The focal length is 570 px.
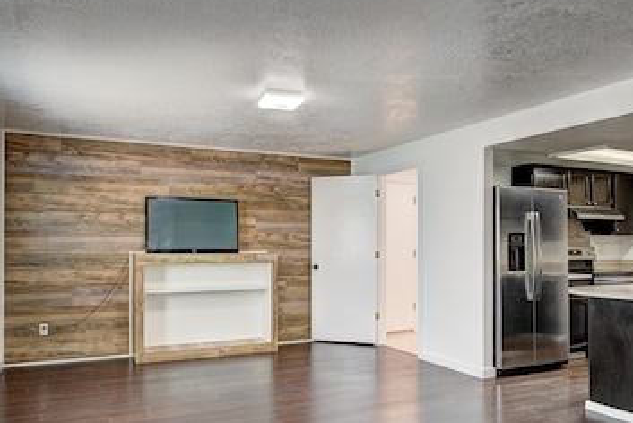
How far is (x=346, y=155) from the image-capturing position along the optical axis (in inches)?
278

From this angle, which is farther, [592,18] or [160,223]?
[160,223]

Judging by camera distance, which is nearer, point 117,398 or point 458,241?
point 117,398

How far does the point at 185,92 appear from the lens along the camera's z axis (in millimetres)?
4206

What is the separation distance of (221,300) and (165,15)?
4.05 metres

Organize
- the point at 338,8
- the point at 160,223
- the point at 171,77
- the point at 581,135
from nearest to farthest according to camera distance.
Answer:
the point at 338,8 → the point at 171,77 → the point at 581,135 → the point at 160,223

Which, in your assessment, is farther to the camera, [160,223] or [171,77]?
[160,223]

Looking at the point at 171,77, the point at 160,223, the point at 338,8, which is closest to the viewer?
the point at 338,8

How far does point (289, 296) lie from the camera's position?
6.87 meters

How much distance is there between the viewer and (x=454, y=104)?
455 centimetres

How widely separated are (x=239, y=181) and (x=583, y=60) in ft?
13.4

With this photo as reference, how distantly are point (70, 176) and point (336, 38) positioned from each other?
3.83 meters

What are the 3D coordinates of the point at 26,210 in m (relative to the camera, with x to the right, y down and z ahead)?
(-2.87, 0.00, 5.67)

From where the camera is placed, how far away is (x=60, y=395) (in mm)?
4491

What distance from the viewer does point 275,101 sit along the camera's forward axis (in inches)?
165

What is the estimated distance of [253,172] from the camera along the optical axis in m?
6.72

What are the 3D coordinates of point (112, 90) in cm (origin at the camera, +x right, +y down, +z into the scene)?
(-147, -87, 417)

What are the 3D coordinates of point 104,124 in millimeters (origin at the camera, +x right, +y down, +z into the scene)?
(-1947, -792, 5318)

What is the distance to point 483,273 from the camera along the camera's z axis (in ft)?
16.8

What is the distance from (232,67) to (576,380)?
13.3 feet

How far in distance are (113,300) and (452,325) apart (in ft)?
11.5

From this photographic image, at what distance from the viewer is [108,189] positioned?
6.02 meters

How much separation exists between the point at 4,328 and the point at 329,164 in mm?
4008
